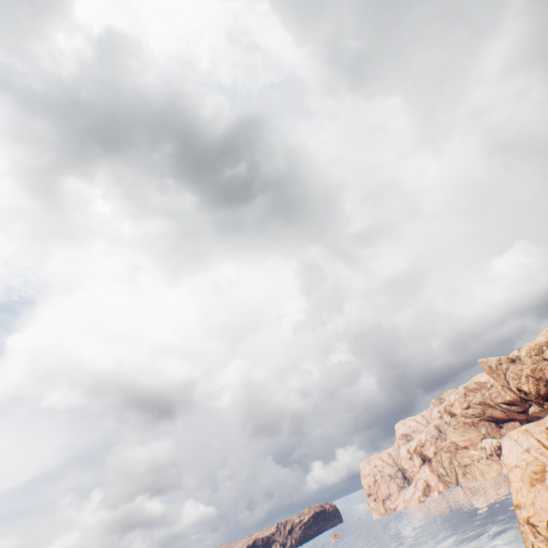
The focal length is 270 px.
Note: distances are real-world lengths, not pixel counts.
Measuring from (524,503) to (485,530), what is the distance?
34.2m

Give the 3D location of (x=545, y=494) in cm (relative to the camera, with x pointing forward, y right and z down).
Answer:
(5541, 5480, 4458)

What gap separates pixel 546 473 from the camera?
5609cm

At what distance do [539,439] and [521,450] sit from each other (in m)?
6.43

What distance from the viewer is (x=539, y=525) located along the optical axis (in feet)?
180

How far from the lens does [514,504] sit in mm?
59188

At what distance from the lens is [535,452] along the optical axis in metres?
58.7

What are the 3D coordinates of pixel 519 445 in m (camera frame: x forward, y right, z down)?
(62.19, 55.68, 38.96)

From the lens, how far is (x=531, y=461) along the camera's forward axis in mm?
58750

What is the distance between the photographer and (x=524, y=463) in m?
60.2

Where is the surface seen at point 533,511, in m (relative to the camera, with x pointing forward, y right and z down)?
(56.28, 53.20, 48.81)

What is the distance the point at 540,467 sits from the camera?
56.8 m

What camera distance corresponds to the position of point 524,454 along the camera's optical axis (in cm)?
6062

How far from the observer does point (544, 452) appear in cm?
5672

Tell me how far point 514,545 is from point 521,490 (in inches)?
704
